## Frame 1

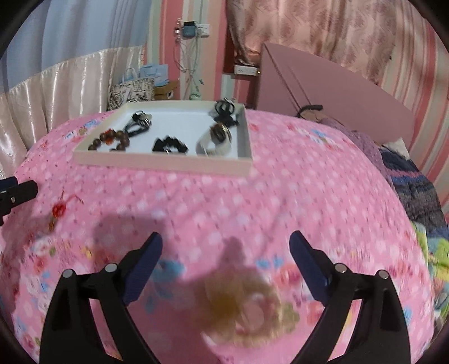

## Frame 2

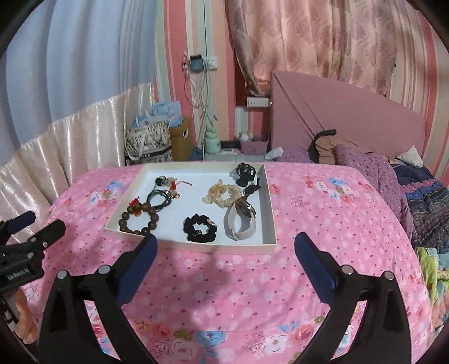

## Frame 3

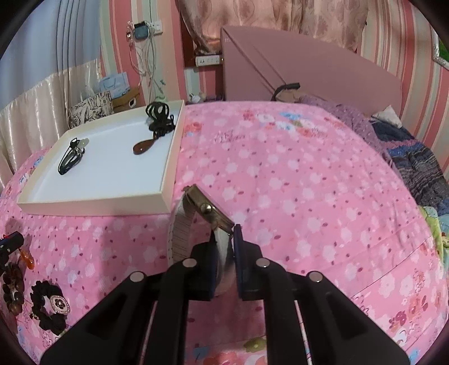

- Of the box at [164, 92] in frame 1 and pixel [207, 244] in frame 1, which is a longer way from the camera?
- I'd go with the box at [164, 92] in frame 1.
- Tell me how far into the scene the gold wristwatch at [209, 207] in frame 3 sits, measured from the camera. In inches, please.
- Somewhere near 4.1 in.
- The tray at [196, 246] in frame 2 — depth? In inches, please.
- 10.7 in from the camera.
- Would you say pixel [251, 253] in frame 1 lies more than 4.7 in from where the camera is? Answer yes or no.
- yes
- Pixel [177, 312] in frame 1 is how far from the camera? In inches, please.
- It's roughly 4.7 in from the lens.
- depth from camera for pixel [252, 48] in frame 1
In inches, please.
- 35.0 in, roughly.
